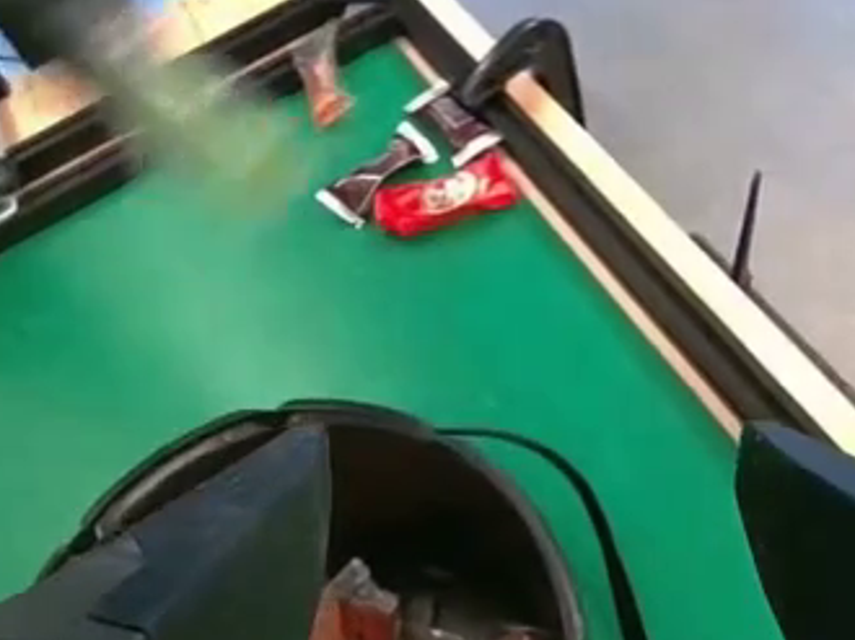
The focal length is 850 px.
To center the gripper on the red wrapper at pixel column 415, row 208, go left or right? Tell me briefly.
That's left.
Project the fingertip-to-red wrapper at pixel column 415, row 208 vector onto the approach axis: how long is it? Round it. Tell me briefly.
15 inches forward.
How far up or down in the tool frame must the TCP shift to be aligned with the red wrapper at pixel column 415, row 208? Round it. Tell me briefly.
Go 2 inches down.
